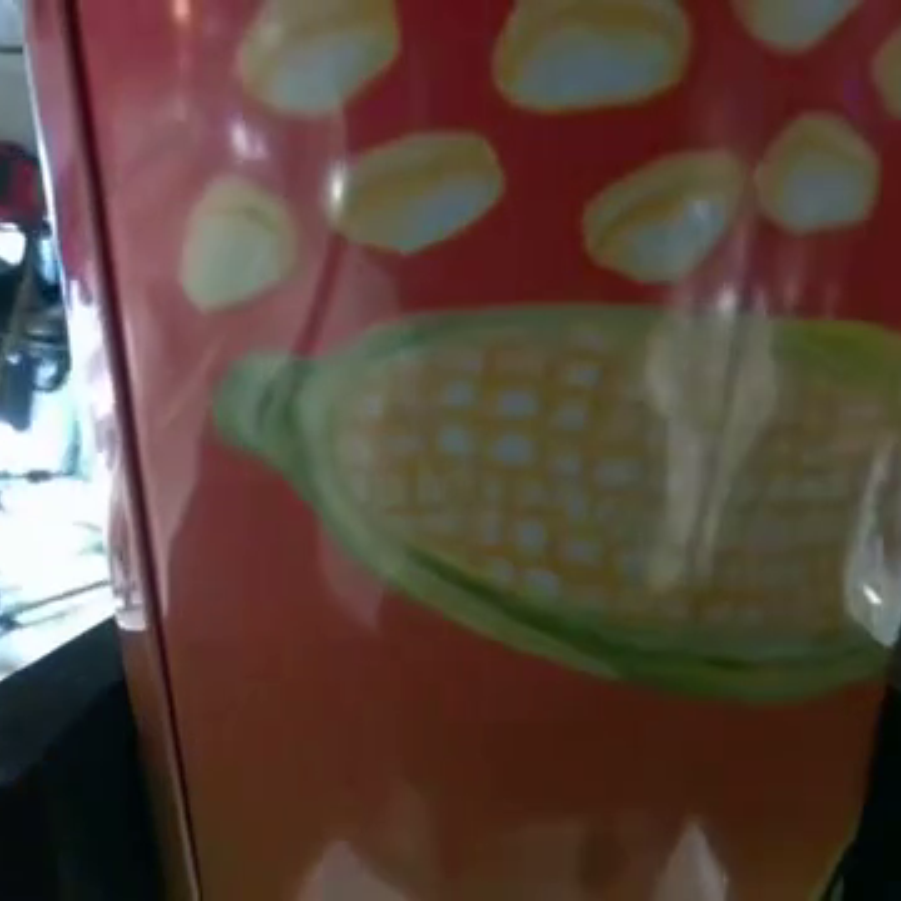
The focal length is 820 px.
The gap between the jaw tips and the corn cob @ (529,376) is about 5.7 centimetres.
